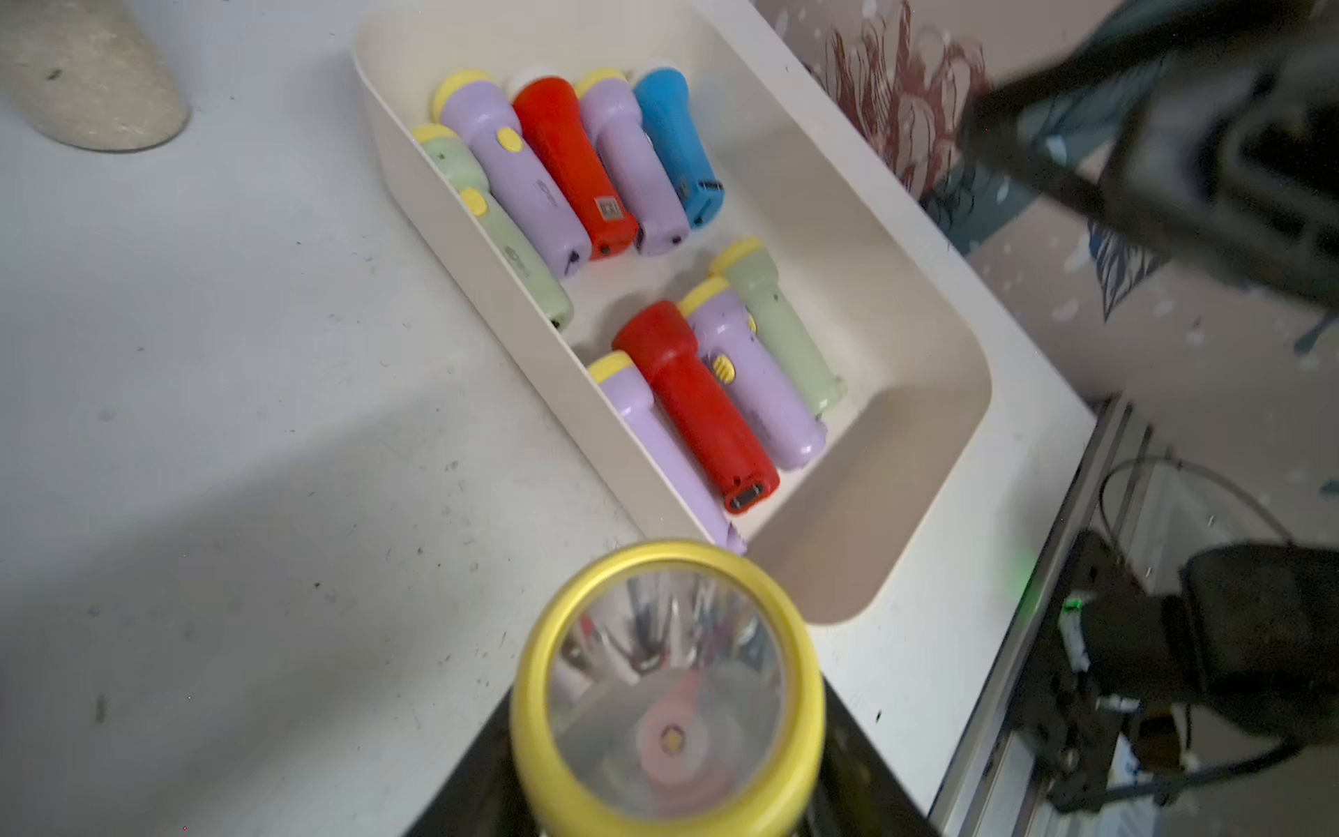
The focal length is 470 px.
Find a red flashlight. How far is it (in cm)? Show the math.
Position in the image: (657, 341)
Endpoints: (636, 315), (764, 497)
Span in pixels = √((764 - 636)² + (497 - 315)²) = 223 px
Physical span ≈ 11.7 cm
Depth = focal length × physical span / span in pixels = 470 × 11.7 / 223 = 24.7 cm
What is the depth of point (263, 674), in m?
0.183
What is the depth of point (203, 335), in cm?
21.9
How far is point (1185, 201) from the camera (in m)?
0.076
